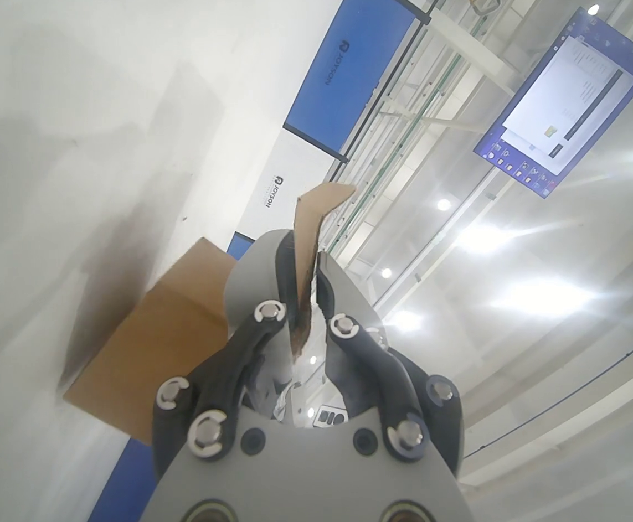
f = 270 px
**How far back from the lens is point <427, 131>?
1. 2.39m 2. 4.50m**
2

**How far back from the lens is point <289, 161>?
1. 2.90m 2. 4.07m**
1

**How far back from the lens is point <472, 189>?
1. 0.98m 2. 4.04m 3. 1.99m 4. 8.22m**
2

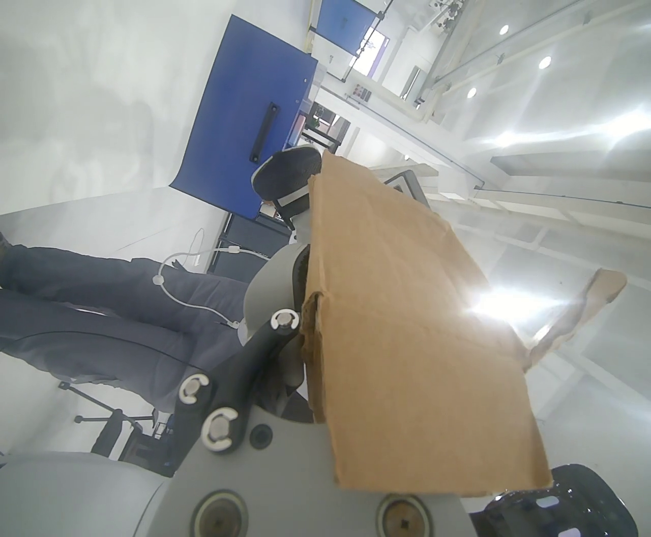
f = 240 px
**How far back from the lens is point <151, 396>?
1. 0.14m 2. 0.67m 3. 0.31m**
2

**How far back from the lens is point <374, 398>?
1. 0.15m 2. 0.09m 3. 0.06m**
3

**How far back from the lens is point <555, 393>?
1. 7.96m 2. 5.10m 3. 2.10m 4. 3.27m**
4

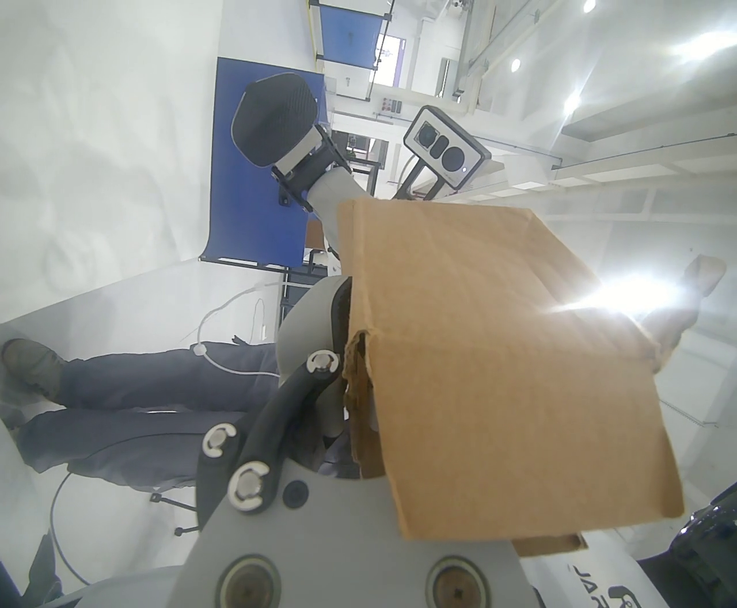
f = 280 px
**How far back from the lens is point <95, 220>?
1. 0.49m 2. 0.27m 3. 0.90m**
2

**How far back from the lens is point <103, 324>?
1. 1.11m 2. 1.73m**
1

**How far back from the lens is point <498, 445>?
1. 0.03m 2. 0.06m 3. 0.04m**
2

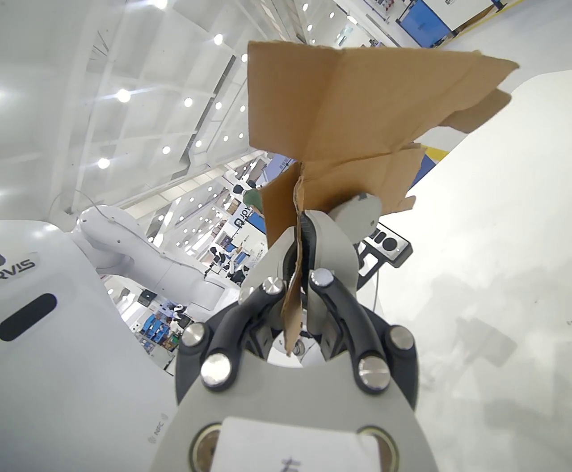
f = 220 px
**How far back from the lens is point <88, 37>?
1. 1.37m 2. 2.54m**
2

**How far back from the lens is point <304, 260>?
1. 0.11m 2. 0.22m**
1

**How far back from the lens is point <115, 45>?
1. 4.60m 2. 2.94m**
2

